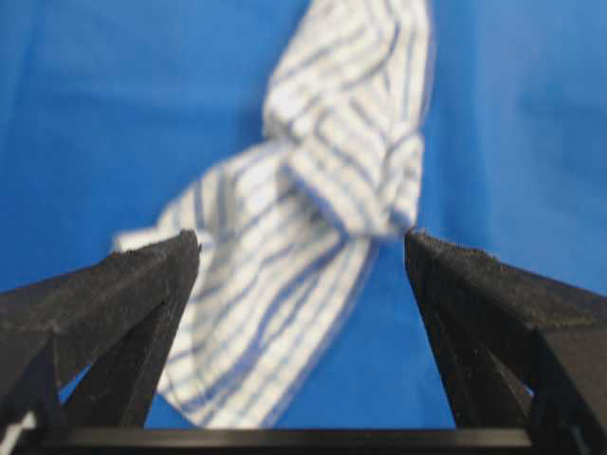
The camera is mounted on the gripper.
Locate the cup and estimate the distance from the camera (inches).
cup not visible
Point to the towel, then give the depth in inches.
[322, 143], 14.8 inches
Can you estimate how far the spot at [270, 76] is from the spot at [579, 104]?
8.6 inches
